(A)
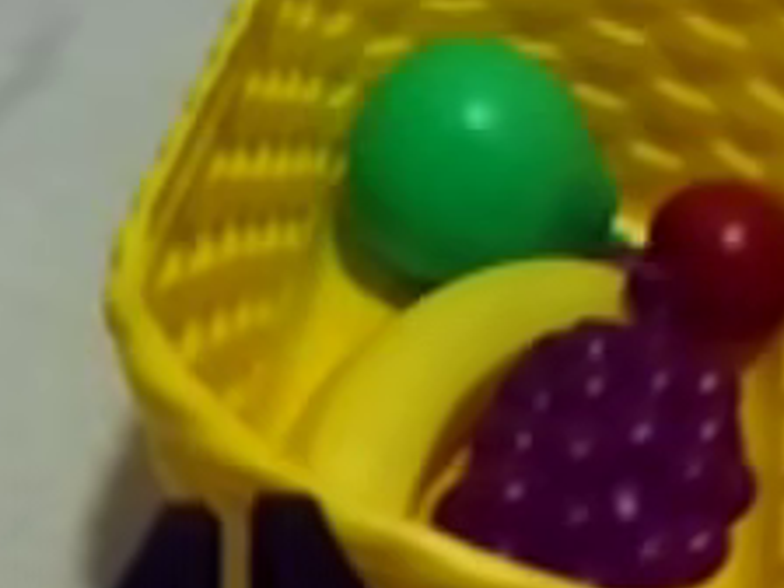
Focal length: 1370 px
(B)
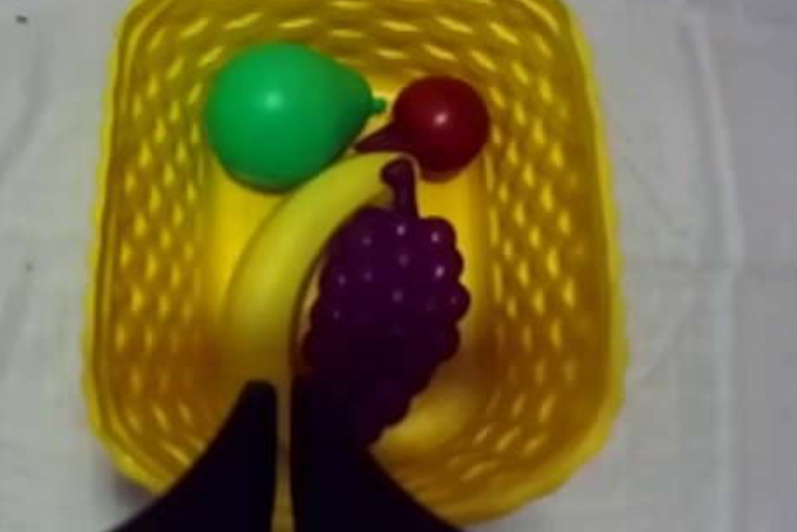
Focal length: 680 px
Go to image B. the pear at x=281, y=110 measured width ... 68mm.
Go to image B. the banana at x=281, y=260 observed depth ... 290mm.
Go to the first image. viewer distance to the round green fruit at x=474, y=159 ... 343mm.
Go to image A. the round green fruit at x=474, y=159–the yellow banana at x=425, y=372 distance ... 61mm.
